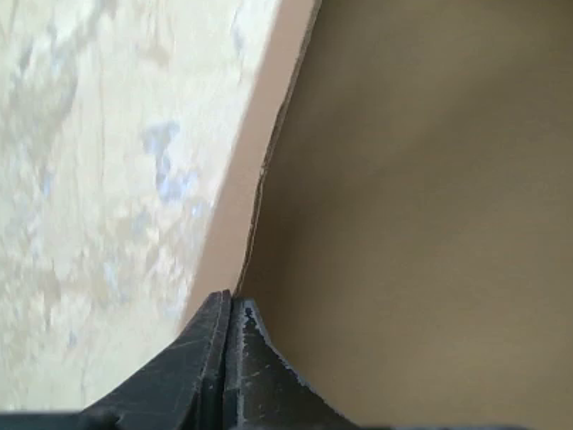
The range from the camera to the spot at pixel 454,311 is 21 centimeters.
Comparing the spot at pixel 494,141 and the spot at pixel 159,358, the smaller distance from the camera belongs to the spot at pixel 159,358.
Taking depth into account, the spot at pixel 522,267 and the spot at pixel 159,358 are 17 centimeters apart.
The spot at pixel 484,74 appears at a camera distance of 21 centimeters.
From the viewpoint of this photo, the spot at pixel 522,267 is 22 centimeters away.
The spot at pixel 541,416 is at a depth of 22 centimeters.
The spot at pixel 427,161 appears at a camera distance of 21 centimeters.
